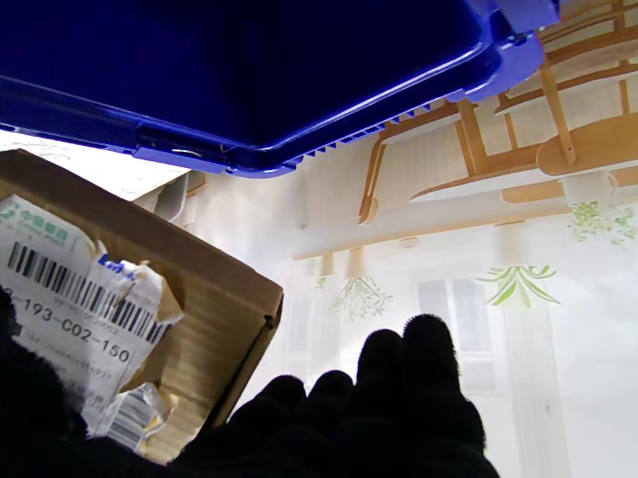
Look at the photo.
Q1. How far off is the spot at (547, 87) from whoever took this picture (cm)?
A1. I'd say 50.9 cm.

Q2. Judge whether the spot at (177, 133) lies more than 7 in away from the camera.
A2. Yes.

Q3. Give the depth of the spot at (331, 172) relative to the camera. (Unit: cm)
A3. It's about 67.4 cm away.

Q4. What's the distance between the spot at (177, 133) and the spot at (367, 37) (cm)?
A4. Just about 13.1 cm.

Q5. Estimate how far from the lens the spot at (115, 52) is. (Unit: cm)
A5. Maybe 20.0 cm.

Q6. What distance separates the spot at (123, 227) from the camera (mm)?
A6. Roughly 116 mm from the viewpoint.

